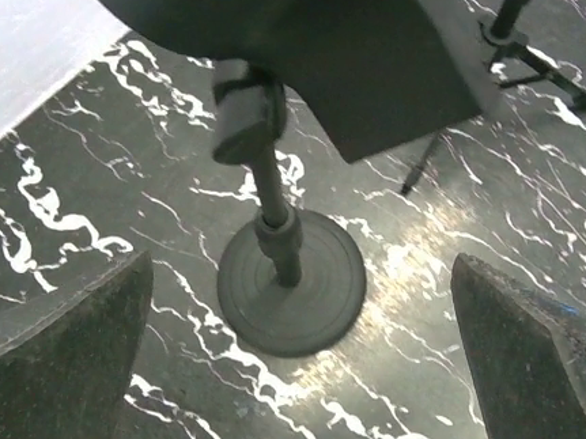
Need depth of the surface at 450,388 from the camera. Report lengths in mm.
370 mm.
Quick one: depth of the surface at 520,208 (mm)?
409 mm.
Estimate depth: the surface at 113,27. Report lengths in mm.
473 mm.
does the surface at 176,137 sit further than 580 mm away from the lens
No.
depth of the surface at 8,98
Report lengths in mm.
440 mm.
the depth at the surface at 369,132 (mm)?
135 mm.
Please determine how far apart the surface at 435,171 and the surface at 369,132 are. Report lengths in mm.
304 mm.
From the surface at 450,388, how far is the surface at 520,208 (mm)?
148 mm.
